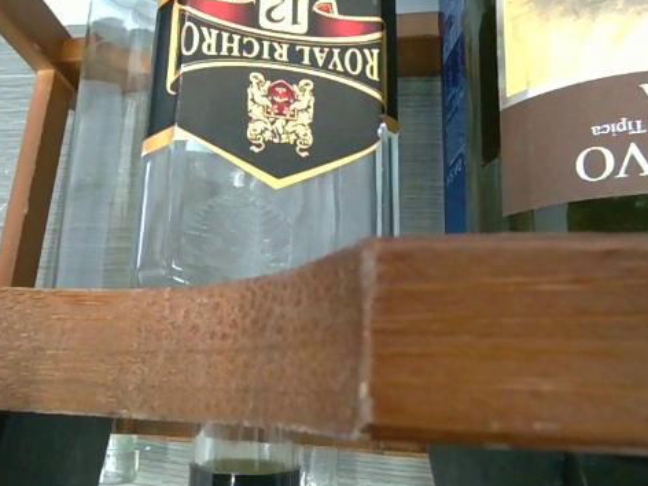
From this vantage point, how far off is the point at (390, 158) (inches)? 6.0 inches from the camera.
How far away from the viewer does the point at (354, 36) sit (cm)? Maybe 15.3 centimeters.
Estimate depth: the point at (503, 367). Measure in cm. It's about 4.7 centimeters away.
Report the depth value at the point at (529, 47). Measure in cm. Estimated at 15.2 centimeters.
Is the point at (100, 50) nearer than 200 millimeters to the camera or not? No
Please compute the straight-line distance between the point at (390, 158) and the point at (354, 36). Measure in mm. Best guess: 32 millimeters.
